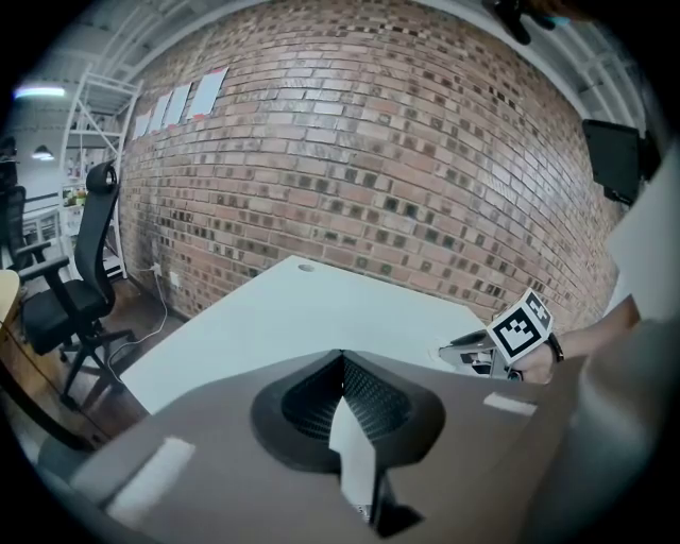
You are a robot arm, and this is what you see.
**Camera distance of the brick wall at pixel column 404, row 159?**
around 0.478 metres

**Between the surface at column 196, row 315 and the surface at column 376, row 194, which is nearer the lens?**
the surface at column 376, row 194

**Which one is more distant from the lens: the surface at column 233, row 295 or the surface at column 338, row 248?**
the surface at column 338, row 248

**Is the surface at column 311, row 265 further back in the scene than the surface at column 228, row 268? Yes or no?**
no

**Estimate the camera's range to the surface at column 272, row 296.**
around 0.340 metres

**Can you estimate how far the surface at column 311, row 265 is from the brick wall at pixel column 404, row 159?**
around 0.513 metres

